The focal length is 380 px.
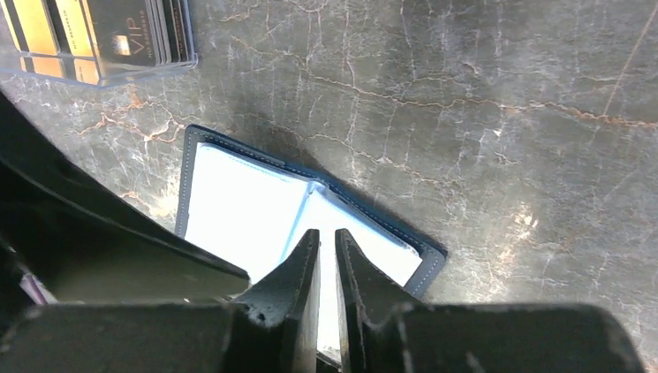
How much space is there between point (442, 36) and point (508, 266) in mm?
111

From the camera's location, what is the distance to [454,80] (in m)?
0.163

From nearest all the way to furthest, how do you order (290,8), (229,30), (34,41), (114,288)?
(114,288) < (290,8) < (229,30) < (34,41)

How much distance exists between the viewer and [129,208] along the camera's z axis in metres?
0.132

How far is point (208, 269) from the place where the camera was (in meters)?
0.145

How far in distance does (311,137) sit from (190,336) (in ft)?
0.598

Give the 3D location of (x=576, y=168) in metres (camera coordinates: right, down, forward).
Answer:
(0.100, -0.007, 0.153)

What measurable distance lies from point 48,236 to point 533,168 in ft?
0.600

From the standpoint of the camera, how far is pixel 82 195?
4.71 inches

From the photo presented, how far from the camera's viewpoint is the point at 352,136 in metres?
0.197

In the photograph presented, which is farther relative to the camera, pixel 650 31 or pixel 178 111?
pixel 178 111

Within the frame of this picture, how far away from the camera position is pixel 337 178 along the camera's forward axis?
212 millimetres

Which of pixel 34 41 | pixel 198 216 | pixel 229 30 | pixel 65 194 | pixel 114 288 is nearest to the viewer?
pixel 65 194

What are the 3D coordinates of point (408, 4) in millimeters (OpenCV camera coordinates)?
(34, -76, 161)

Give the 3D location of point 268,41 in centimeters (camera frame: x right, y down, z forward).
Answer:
(-3.1, -7.6, 20.0)

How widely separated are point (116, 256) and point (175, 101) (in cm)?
14.6

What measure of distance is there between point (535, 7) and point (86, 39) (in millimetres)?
267

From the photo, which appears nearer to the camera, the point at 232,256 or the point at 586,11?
the point at 586,11

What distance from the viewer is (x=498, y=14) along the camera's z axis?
0.481ft

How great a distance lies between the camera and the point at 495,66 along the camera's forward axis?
0.154m

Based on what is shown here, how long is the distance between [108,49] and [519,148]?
252 mm

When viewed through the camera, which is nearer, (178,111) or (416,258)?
(416,258)

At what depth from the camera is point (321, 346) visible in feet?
0.897
